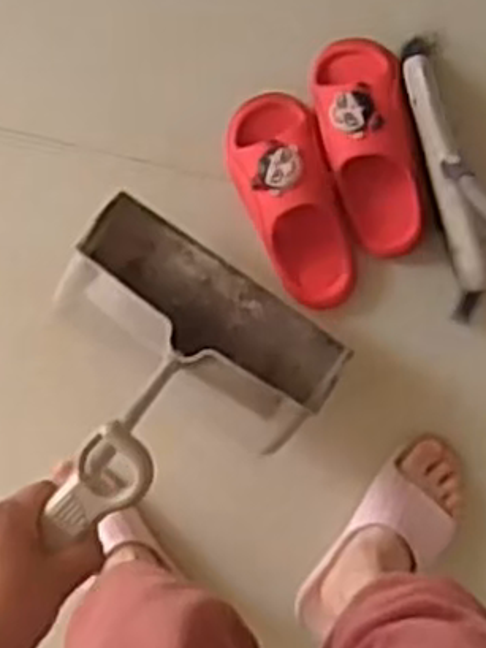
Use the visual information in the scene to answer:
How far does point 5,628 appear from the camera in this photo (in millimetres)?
507

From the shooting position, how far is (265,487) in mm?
1277

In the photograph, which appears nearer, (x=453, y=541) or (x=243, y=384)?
(x=243, y=384)

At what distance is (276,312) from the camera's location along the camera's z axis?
1.192 metres

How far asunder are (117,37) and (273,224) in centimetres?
30.8

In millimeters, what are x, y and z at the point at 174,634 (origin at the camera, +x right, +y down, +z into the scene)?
(-49, 222, 803)

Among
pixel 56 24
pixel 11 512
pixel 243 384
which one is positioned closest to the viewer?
pixel 11 512

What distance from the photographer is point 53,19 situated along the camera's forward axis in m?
1.272

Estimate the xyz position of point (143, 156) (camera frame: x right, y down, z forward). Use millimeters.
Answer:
(-120, -202, 1323)

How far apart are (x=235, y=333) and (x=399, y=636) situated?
43.2 centimetres

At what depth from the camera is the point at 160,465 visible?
1.249 metres

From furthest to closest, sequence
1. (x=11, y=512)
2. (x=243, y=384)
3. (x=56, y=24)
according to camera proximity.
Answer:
1. (x=56, y=24)
2. (x=243, y=384)
3. (x=11, y=512)

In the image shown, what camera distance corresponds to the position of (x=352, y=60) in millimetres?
1199

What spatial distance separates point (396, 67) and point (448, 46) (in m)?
0.127

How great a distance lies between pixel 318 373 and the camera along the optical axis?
3.885 ft

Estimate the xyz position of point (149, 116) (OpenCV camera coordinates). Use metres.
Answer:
(-0.112, -0.248, 1.315)

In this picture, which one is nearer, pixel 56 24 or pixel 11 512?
pixel 11 512

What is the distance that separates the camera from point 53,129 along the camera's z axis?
4.276 feet

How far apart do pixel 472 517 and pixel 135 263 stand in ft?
1.606

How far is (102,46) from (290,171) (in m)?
0.302

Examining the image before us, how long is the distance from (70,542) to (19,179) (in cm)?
83.3

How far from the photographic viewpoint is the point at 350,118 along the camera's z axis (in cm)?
115.0

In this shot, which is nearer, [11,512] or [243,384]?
[11,512]
